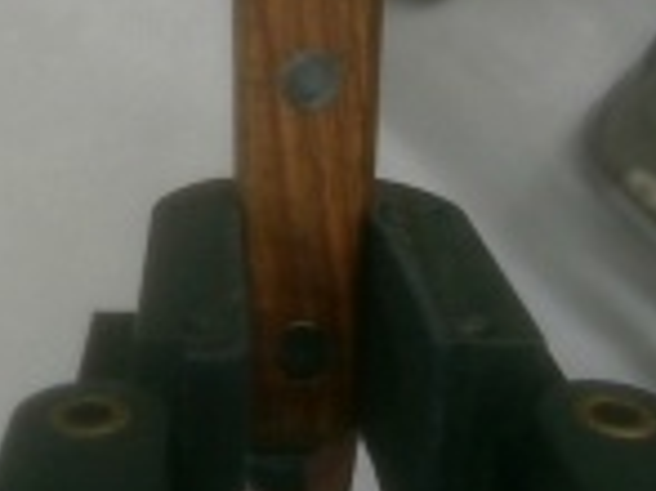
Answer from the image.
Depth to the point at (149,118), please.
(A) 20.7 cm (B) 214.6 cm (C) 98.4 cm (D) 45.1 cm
A
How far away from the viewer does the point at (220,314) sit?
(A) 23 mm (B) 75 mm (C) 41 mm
B
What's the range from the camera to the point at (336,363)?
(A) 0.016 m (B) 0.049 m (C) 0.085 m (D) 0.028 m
C
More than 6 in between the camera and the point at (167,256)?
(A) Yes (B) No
B
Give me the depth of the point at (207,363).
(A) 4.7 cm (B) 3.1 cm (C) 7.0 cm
C
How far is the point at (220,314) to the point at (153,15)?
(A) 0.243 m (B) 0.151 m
B
